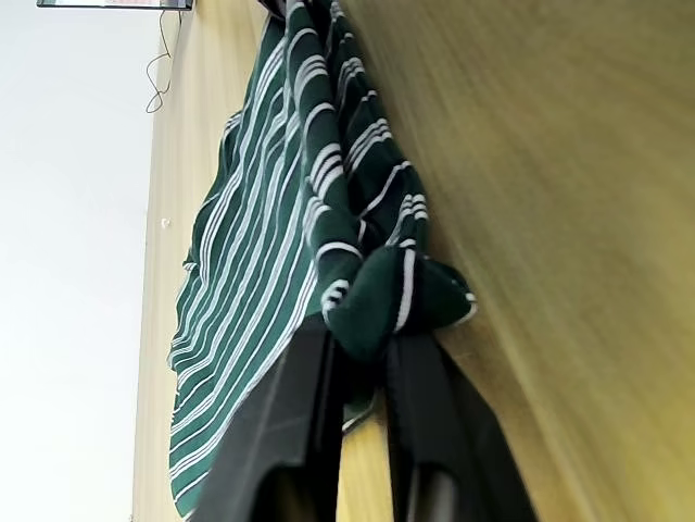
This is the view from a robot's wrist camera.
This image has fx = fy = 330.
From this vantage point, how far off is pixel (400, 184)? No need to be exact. 11 centimetres
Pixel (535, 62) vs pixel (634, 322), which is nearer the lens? pixel (634, 322)
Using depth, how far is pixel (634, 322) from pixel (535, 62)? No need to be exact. 7 centimetres
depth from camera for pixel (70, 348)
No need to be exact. 62 centimetres
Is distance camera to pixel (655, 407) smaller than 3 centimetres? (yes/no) no
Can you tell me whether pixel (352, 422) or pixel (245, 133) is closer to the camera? pixel (352, 422)
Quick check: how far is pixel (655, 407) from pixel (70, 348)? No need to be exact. 82 centimetres
